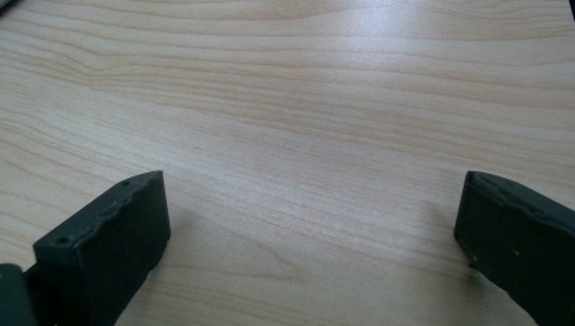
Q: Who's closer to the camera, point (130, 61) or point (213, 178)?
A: Point (213, 178)
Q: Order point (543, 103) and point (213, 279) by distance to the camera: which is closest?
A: Point (213, 279)
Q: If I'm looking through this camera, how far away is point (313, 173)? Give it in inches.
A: 4.2 inches
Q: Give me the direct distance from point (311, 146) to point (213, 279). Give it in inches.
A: 2.2 inches
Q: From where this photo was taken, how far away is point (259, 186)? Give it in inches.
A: 4.1 inches
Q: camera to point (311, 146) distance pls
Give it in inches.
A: 4.4 inches
